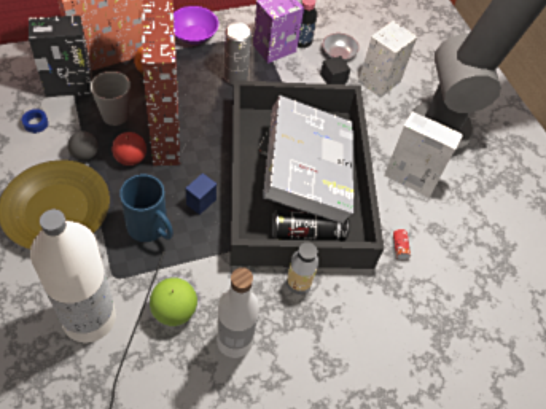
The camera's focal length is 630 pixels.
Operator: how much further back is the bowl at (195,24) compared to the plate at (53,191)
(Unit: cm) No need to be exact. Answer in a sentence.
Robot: Behind the plate at (53,191), at a greater camera distance, sits the bowl at (195,24), by 28 centimetres.
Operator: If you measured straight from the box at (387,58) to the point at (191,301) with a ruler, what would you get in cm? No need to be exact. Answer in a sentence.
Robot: The 3D distance between the box at (387,58) and the point at (191,301) comes to 65 centimetres.
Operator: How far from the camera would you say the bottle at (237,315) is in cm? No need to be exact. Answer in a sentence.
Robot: The distance between the camera and the bottle at (237,315) comes out to 90 centimetres.
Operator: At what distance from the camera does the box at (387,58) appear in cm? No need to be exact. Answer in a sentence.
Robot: The distance between the camera and the box at (387,58) comes out to 128 centimetres.
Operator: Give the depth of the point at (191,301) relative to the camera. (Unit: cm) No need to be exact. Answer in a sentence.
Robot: From where the picture was taken, the point at (191,301) is about 101 centimetres away.
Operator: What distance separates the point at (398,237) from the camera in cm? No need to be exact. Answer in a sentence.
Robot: The point at (398,237) has a depth from the camera of 115 centimetres.
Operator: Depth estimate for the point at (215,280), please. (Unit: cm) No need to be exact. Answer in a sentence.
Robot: Relative to the camera, the point at (215,280) sits at a depth of 110 centimetres.
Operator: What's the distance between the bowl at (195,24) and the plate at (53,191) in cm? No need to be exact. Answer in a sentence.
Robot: Between the bowl at (195,24) and the plate at (53,191), the distance is 54 centimetres.
